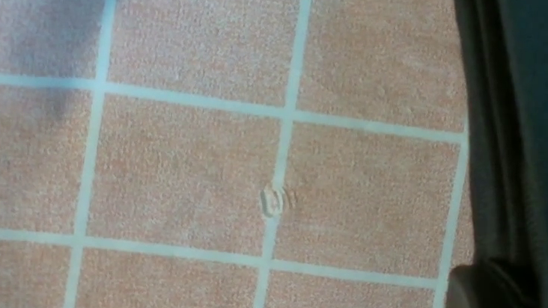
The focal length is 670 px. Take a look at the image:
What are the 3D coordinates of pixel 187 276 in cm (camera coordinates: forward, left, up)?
(17.2, 2.2, -3.1)

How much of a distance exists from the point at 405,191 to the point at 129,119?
2.83 inches

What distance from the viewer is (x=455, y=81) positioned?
0.566 feet

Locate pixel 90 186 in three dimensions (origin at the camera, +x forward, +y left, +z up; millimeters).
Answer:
(167, 45, -8)

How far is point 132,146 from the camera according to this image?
0.548 feet

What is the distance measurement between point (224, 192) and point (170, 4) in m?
0.048

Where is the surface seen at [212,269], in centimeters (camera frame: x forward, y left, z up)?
(17.3, 1.6, -3.0)

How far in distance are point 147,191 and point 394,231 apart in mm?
64

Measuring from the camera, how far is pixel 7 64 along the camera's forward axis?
16.2cm

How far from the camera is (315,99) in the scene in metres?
0.170

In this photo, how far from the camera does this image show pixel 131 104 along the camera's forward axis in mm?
166

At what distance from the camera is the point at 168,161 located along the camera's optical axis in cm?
16.8

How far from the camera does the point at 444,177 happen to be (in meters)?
0.174

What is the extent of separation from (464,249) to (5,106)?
0.120 metres

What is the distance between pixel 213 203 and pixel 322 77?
0.138ft

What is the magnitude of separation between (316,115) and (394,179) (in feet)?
0.086

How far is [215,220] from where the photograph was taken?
0.171 metres

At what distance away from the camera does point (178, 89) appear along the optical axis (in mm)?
166
